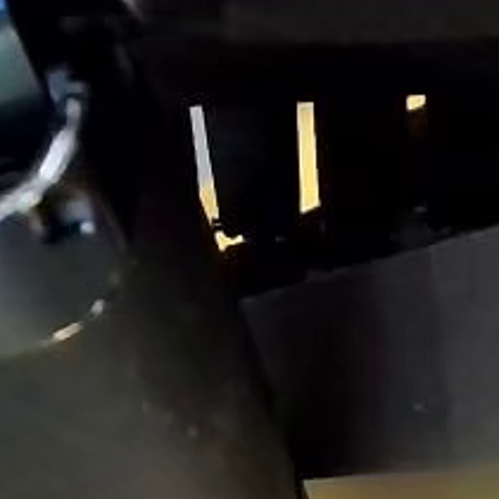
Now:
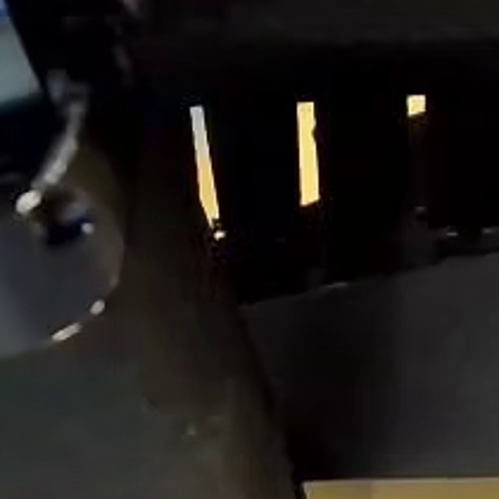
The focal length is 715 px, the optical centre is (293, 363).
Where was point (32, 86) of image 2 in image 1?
on the gripper
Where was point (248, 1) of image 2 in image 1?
on the gripper
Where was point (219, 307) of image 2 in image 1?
on the gripper
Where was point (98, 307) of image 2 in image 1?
on the gripper
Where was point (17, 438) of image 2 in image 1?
on the gripper
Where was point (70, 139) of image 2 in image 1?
on the gripper
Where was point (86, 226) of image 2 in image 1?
on the gripper
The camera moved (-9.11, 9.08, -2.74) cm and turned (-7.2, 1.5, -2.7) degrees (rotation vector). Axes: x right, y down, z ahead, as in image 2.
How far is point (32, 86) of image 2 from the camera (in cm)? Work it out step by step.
Same point in image 1: it moves with the camera, so can't triangulate
Depth by eye ≈ 5.7 cm
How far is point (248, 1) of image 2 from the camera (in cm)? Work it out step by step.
Same point in image 1: it moves with the camera, so can't triangulate
Depth by eye ≈ 5.6 cm
